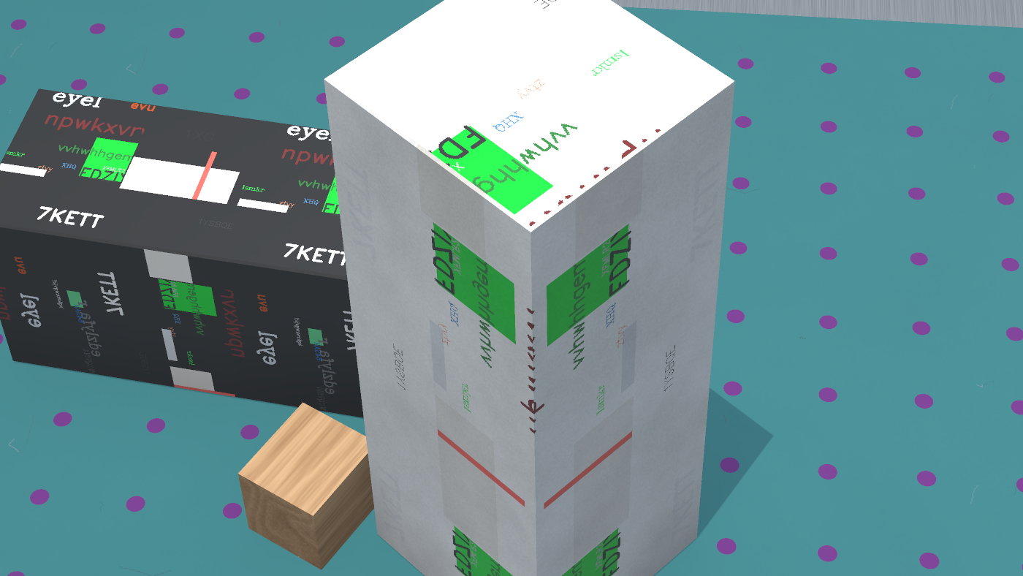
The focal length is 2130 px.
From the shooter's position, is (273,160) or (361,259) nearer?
(361,259)

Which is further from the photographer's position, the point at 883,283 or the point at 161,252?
the point at 883,283

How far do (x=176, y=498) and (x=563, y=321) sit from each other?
218mm

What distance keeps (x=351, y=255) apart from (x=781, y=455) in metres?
0.198

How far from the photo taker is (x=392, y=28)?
867mm

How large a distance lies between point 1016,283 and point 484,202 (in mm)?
314

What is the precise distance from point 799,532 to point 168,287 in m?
0.223

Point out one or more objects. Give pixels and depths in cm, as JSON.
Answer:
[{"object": "box", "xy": [177, 251], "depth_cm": 69.0}]

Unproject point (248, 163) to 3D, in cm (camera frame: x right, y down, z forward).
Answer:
(-8.8, -4.2, 71.5)

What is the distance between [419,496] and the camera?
658 mm

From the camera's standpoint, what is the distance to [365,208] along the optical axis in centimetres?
57.2

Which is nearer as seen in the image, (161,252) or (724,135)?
(724,135)

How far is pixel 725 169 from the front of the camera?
0.568m

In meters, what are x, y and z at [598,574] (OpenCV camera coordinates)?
(0.027, 0.089, 0.659)

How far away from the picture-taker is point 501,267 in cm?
53.3

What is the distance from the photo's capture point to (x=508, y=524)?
2.032 ft

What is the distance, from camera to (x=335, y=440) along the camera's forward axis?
69.2 cm

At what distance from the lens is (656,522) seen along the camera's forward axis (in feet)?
2.194
